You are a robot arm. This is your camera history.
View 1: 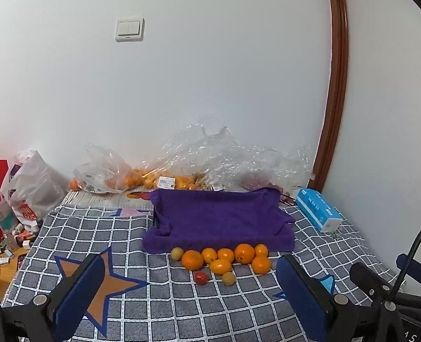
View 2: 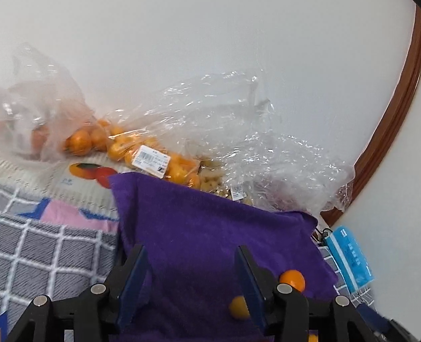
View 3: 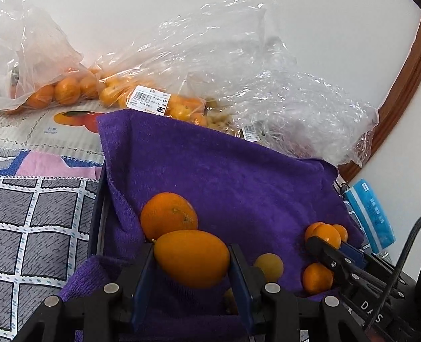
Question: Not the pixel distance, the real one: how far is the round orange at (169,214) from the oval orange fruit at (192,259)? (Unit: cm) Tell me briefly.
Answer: Around 4.2 cm.

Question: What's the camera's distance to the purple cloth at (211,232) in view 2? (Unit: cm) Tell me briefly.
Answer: 27.7 cm or so.

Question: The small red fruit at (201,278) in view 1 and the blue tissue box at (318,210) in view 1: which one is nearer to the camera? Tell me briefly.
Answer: Pretty sure it's the small red fruit.

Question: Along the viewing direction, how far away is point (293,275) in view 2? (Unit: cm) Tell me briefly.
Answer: Looks like 24.1 cm.

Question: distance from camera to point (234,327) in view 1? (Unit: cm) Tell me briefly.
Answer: Depth: 24.7 cm.

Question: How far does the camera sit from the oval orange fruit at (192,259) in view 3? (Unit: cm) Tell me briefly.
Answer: It's 9.5 cm away.

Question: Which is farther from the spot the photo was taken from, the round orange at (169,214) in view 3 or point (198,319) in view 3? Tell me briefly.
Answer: The round orange at (169,214) in view 3.

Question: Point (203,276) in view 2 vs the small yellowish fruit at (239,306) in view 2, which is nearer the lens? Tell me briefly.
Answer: It's the small yellowish fruit at (239,306) in view 2.

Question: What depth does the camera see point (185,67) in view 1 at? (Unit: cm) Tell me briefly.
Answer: It's 59.4 cm away.

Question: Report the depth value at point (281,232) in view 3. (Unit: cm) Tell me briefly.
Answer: I'd estimate 21.3 cm.

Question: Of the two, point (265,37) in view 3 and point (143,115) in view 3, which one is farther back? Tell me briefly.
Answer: Point (265,37) in view 3.

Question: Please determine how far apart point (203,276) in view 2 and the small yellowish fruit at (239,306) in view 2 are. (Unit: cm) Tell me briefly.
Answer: Straight line: 5.5 cm.

